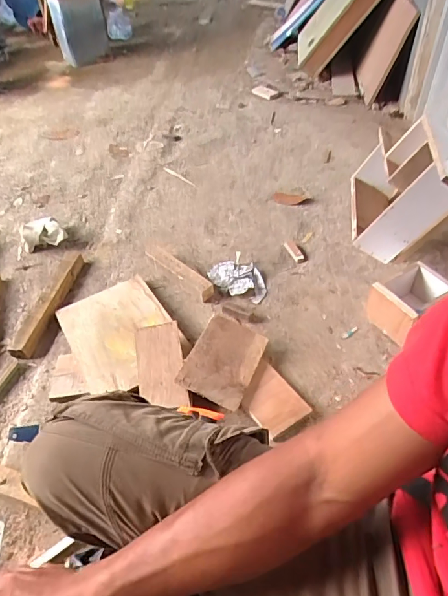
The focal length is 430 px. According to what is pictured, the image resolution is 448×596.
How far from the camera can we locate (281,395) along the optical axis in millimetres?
906

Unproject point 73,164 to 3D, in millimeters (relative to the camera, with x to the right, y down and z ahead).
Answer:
(-594, -527, 1697)

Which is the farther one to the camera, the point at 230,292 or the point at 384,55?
the point at 384,55

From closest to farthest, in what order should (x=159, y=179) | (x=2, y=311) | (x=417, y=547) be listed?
(x=417, y=547) → (x=2, y=311) → (x=159, y=179)

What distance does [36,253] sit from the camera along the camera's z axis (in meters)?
1.303

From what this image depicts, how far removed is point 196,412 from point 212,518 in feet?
1.576

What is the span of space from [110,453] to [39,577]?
0.131 metres

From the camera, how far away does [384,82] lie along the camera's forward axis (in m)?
1.796

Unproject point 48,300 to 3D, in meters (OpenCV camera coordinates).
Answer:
(-0.457, 0.006, 1.119)

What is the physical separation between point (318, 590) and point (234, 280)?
84.7 centimetres

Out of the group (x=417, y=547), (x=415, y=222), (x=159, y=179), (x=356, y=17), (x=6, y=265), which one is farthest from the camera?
(x=356, y=17)

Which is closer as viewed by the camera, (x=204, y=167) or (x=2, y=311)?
(x=2, y=311)

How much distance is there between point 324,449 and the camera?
0.342 metres

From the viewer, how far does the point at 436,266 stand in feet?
3.850

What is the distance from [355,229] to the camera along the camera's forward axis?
1.097m

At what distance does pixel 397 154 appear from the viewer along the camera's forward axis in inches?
43.33

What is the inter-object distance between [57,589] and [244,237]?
3.446 ft

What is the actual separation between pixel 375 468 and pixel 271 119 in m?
1.926

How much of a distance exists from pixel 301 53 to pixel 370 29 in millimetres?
343

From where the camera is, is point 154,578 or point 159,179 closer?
point 154,578

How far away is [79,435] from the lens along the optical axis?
17.48 inches

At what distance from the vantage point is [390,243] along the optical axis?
3.376 ft

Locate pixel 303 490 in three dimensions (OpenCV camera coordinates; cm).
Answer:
(6.3, 15.3, 34.2)
